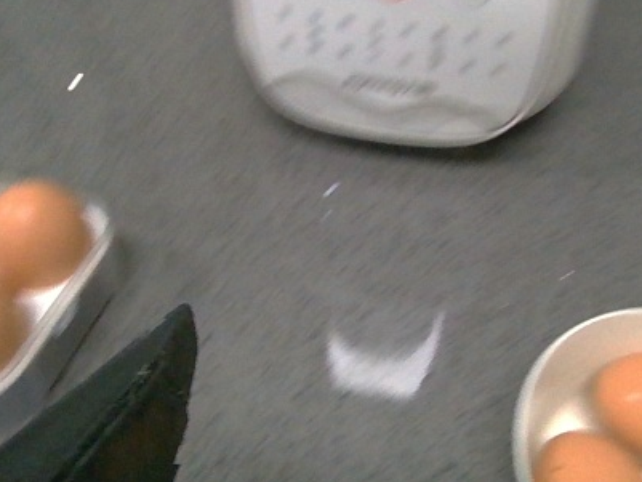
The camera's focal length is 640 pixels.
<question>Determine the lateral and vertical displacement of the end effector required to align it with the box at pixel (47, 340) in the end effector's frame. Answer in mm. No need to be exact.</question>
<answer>142 left; 112 down</answer>
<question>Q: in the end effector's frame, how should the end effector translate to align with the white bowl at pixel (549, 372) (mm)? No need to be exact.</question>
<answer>53 right; 106 down</answer>
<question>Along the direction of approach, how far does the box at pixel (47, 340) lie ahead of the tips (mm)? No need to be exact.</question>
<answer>110</answer>
